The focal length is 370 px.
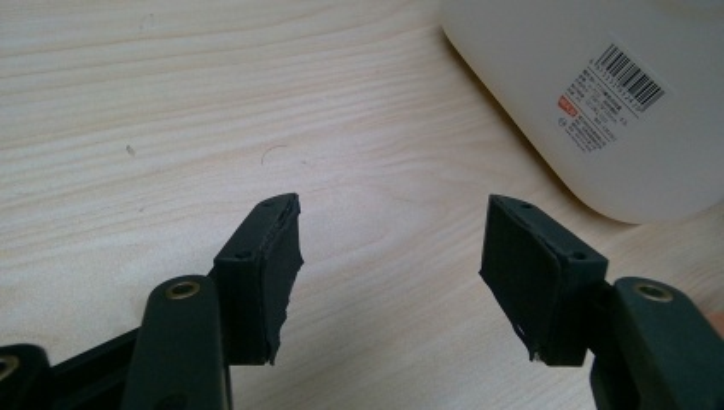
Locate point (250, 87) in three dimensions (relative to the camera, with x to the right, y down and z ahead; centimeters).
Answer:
(-5.3, -5.6, 17.7)

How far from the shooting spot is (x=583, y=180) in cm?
15.5

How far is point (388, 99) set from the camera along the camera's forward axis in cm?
18.8

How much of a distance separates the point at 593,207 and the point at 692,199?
0.032m

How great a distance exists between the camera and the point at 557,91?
0.492ft

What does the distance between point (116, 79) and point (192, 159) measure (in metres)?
0.058

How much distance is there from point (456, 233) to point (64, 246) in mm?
145

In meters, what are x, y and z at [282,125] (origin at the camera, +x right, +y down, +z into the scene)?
(-0.036, -0.036, 0.169)

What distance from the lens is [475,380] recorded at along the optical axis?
126 millimetres

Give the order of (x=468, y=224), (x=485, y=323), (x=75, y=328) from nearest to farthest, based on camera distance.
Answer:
(x=75, y=328)
(x=485, y=323)
(x=468, y=224)

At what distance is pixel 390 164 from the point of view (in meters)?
0.167

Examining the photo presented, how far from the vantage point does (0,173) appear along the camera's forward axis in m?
0.136

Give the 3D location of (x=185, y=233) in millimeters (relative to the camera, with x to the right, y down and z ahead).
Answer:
(-65, 10, 136)

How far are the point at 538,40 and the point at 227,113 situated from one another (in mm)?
136

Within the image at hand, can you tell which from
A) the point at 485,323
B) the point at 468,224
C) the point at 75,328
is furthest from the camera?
the point at 468,224

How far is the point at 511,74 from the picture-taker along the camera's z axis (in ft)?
0.555

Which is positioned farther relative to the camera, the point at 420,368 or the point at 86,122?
the point at 86,122

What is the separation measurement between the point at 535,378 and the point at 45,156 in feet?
0.660

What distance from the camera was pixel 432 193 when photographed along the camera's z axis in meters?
0.163

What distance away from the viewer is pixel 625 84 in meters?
0.126

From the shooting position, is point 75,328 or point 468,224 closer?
point 75,328

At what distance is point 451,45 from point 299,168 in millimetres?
127

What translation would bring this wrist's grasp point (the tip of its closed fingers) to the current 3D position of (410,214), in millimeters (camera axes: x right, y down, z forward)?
(11, -4, 42)

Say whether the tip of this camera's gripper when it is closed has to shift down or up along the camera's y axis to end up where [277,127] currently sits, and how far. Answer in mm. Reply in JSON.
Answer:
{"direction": "up", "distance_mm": 43}

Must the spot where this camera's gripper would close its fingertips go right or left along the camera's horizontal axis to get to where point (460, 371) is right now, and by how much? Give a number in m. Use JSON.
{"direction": "right", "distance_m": 0.024}

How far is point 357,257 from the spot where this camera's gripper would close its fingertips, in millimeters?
33
